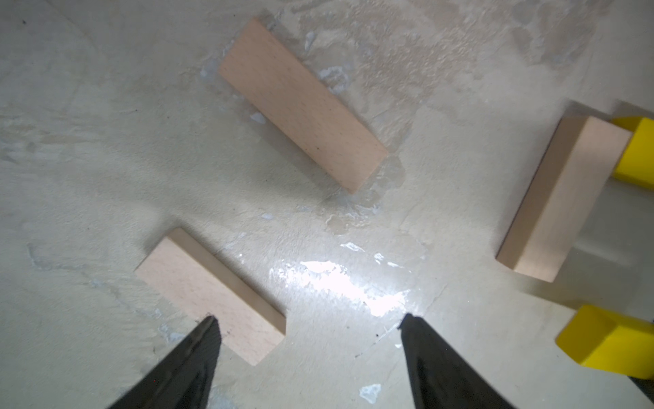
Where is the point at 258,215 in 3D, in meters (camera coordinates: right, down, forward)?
(-0.037, 0.009, 0.138)

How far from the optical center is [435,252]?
0.492 ft

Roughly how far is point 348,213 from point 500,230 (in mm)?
101

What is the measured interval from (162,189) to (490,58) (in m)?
0.20

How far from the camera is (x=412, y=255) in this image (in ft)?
0.49

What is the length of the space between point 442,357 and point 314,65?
0.13 metres

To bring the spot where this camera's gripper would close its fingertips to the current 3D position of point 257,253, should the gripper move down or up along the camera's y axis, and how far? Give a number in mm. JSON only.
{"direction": "up", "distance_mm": 19}

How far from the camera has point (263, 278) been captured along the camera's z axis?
0.15 meters

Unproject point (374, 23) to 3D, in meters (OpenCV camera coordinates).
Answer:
(0.029, -0.086, 0.119)

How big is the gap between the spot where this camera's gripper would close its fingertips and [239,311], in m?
0.06

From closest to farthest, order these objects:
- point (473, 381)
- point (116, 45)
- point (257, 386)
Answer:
1. point (473, 381)
2. point (116, 45)
3. point (257, 386)

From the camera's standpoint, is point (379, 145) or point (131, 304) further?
point (131, 304)

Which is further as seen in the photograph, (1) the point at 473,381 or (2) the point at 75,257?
(2) the point at 75,257

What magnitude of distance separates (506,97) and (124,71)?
20.8cm

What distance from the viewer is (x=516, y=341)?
0.553 feet

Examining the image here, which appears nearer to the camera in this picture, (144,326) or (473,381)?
(473,381)

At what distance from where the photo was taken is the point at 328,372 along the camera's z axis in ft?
0.54

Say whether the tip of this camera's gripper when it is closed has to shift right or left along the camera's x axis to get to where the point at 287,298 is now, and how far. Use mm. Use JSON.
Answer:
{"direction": "left", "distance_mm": 21}

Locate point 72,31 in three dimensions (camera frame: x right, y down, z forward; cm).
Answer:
(-12.3, -7.8, 11.3)

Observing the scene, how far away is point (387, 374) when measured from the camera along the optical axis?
168 mm

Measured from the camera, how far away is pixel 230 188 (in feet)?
0.44

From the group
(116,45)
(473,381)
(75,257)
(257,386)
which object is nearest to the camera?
(473,381)

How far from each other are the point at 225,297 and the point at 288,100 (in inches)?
4.26

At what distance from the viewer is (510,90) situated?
0.13m

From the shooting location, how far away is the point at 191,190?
0.435 feet

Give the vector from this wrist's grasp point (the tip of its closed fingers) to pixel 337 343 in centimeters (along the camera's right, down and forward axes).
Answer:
(1.3, 4.4, 6.5)

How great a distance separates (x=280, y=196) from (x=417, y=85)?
0.10 m
